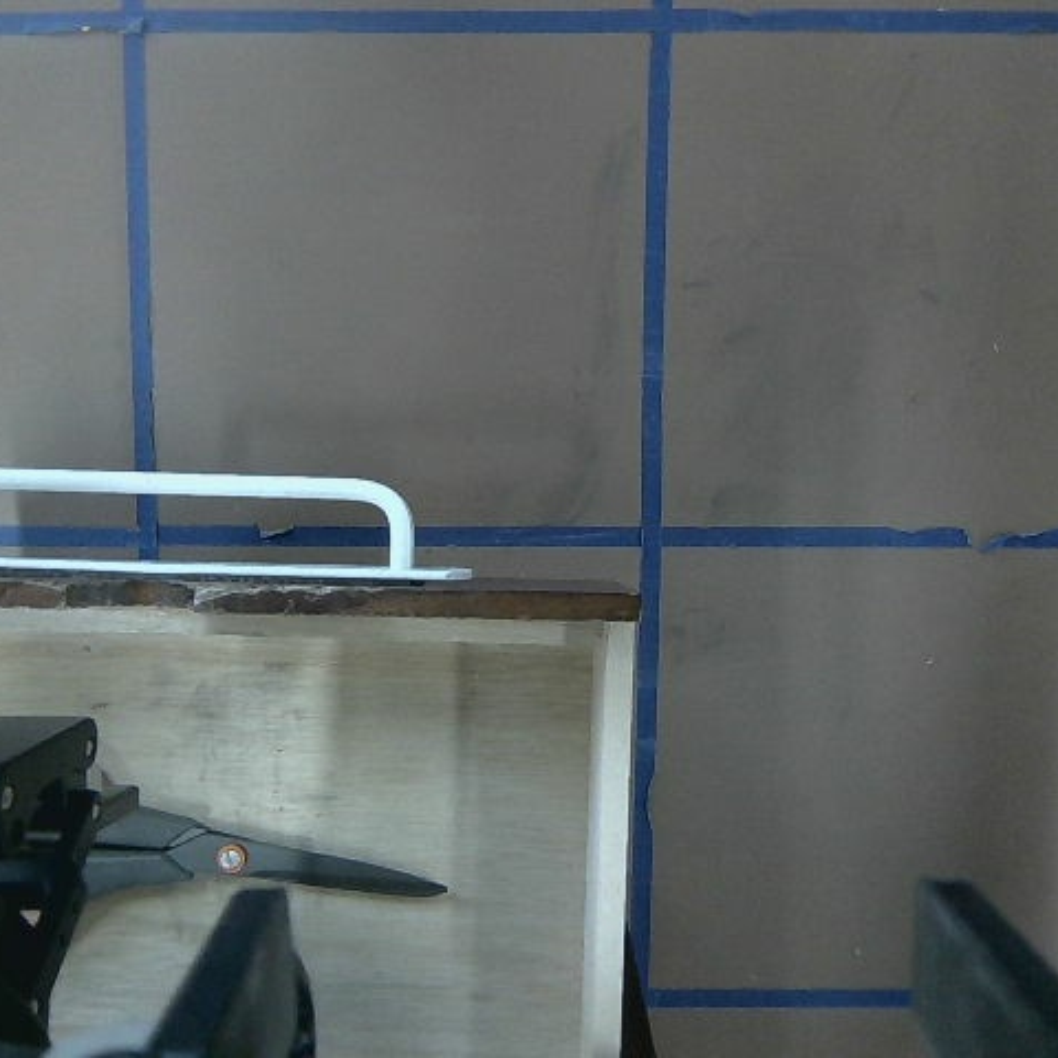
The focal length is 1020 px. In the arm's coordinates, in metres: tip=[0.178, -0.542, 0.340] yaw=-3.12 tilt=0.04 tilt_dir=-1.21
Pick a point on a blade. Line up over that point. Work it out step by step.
Blade: at (245, 858)
Where the gripper would land: (559, 649)
Error right in the picture: about -0.119 m
Error up in the picture: about -0.075 m
Picture right, in the arm's axes = (cos(yaw), sin(yaw)) = (cos(-3.12), sin(-3.12)) = (-1.000, -0.022)
Picture up, in the arm's axes = (-sin(yaw), cos(yaw)) = (0.022, -1.000)
Move = error right * picture right + error up * picture up = -0.119 * (-1.000, -0.022) + (-0.075) * (0.022, -1.000) = (0.117, 0.078) m
New position = tip + move = (0.178, -0.542) + (0.117, 0.078) = (0.295, -0.464) m
Distance to move = sqrt(0.117^2 + 0.078^2) = 0.141 m
Lined up before the move (within 0.02 m)? 0.141 >= 0.02, so no
